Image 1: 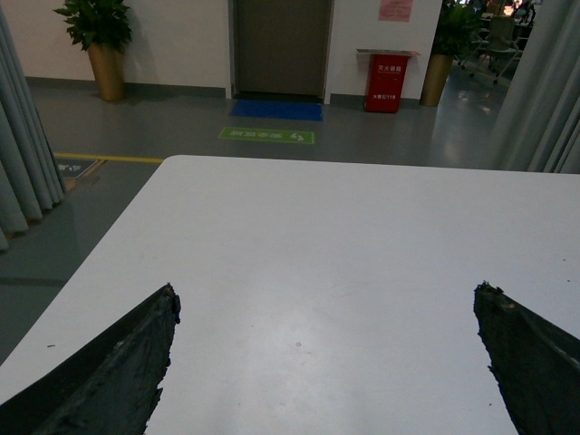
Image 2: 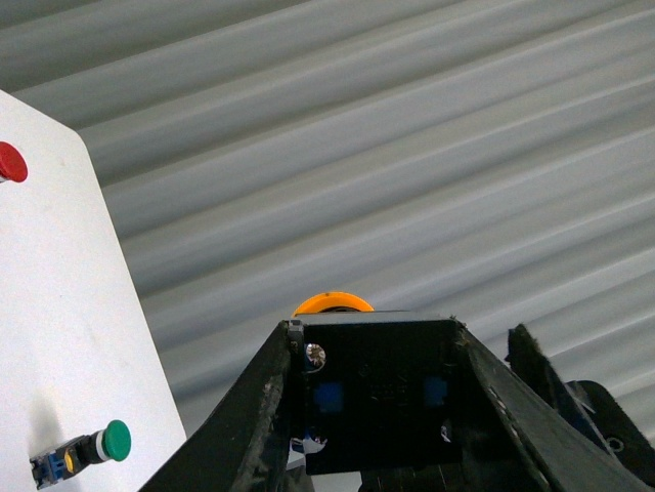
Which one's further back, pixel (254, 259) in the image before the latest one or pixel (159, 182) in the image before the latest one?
pixel (159, 182) in the image before the latest one
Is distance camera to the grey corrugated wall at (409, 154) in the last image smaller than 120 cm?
yes
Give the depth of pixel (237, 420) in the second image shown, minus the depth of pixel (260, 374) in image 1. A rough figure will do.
-23 cm
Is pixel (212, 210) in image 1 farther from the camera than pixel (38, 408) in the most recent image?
yes
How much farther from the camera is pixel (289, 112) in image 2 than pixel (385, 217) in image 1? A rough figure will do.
41 cm
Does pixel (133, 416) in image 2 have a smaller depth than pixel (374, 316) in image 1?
no
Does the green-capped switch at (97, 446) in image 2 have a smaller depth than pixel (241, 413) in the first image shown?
no
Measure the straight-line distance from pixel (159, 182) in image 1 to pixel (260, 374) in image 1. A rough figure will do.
~42 cm
